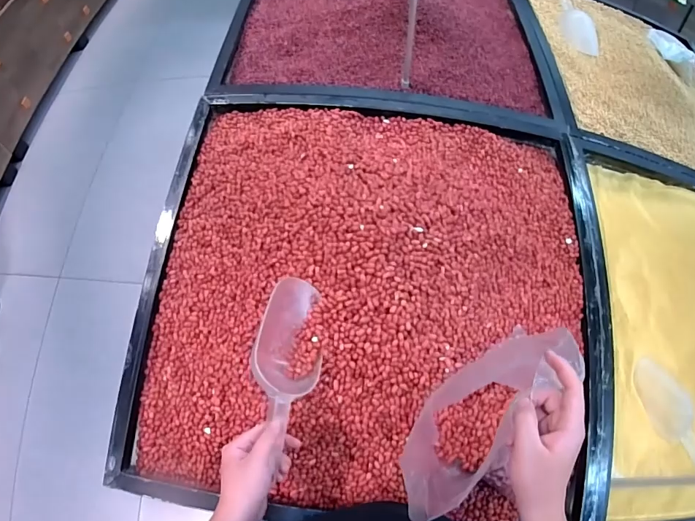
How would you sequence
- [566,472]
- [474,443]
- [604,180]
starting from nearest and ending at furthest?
[566,472], [474,443], [604,180]

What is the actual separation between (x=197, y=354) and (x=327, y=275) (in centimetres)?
24.8

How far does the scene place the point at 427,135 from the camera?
0.860 meters

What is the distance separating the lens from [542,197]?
0.813 m

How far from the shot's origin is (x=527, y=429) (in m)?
0.378

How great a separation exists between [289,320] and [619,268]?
63.9 cm

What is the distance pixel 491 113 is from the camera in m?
0.882

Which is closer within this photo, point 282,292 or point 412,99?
point 282,292

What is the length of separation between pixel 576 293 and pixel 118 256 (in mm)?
1682

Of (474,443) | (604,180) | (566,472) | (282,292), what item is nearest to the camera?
(566,472)

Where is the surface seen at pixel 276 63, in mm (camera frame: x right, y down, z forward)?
(-146, -463, 966)

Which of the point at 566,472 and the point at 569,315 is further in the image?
the point at 569,315

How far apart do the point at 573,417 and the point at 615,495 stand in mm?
480

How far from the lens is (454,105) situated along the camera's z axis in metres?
0.878

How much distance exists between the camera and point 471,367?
470 mm

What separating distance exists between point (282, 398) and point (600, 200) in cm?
76.7

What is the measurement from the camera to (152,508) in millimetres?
1233

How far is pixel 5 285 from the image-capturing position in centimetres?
153.4

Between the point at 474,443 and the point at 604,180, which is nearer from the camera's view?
the point at 474,443

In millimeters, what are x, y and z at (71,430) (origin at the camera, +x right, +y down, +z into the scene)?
(-995, 597, 1322)

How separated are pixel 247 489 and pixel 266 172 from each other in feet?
1.780

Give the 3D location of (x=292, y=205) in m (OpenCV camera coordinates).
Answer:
(-0.088, -0.091, 0.730)

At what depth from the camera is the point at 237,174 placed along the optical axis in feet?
2.617
